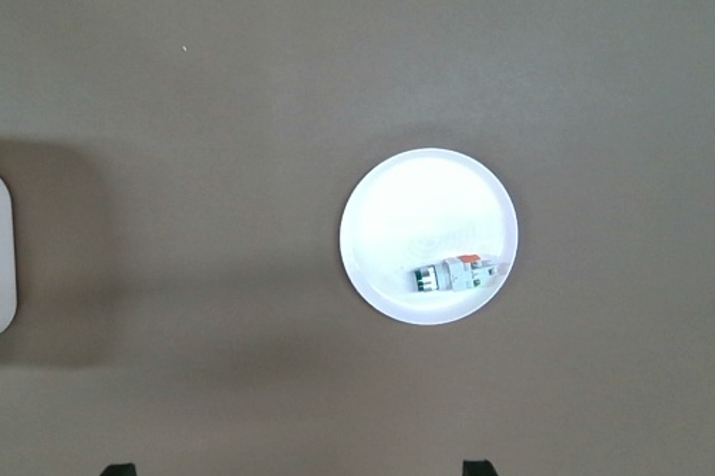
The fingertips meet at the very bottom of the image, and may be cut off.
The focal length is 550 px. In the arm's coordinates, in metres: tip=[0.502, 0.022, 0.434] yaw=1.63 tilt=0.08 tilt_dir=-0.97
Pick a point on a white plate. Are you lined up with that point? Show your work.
White plate: pixel (427, 206)
Going straight down, the gripper lands at: (351, 265)
Offset right in the image: about 0.081 m
Offset up in the image: about 0.060 m
Image right, in the arm's axes = (cos(yaw), sin(yaw)) = (cos(1.63), sin(1.63)) = (-0.059, 0.998)
Image up, in the arm's axes = (-sin(yaw), cos(yaw)) = (-0.998, -0.059)
Move = offset right * image right + offset up * image up = 0.081 * (-0.059, 0.998) + 0.060 * (-0.998, -0.059) = (-0.065, 0.077) m
New position = tip + move = (0.502, 0.022) + (-0.065, 0.077) = (0.437, 0.099) m
Distance to move = sqrt((-0.065)^2 + 0.077^2) = 0.101 m
Lined up (within 0.02 m)? 0.101 >= 0.02, so no
